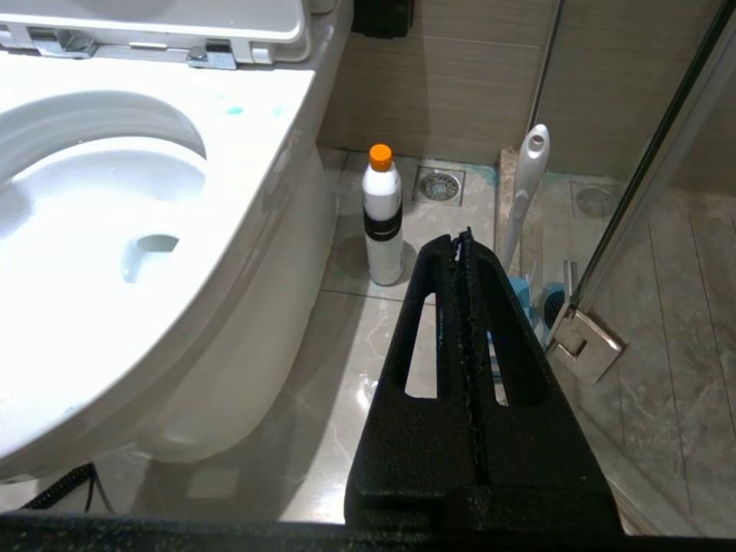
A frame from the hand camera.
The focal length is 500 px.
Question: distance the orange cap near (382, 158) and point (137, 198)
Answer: Approximately 31.9 cm

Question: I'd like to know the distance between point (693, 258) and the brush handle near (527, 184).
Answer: Approximately 17.2 cm

